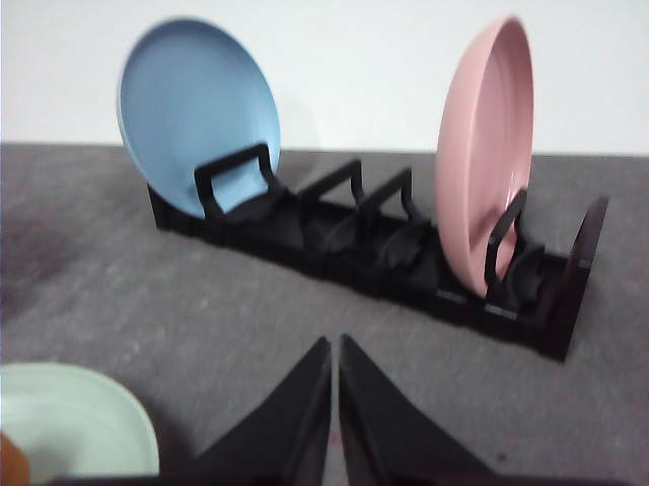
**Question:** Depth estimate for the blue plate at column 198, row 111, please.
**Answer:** about 48.0 cm

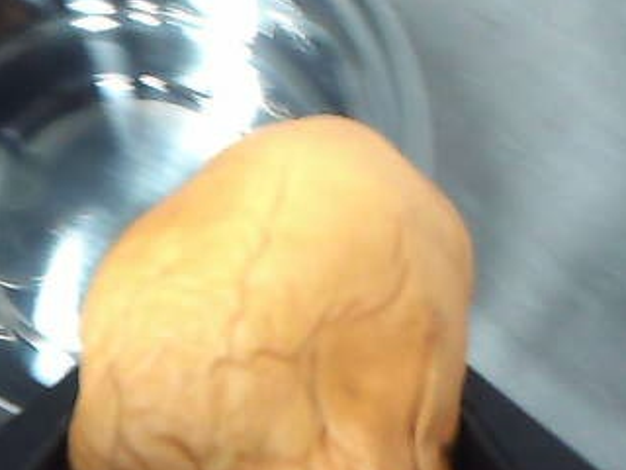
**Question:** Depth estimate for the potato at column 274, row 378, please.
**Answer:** about 8.7 cm

